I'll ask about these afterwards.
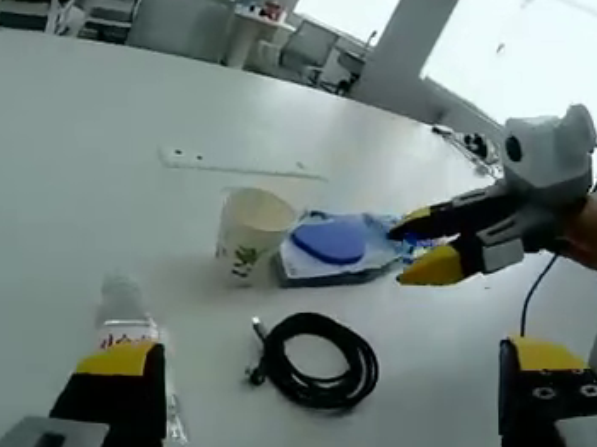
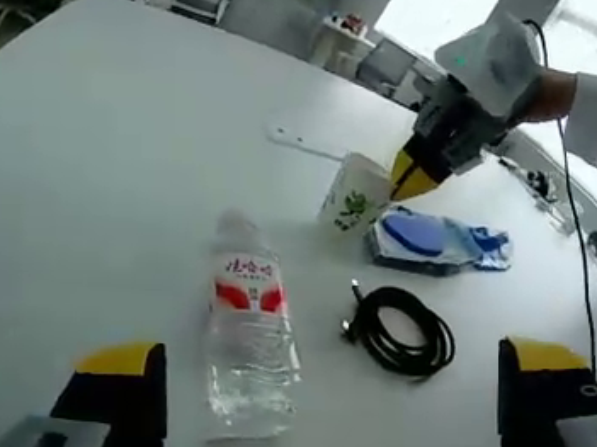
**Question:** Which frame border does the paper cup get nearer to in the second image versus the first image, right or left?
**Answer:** right

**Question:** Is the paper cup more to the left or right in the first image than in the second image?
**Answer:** left

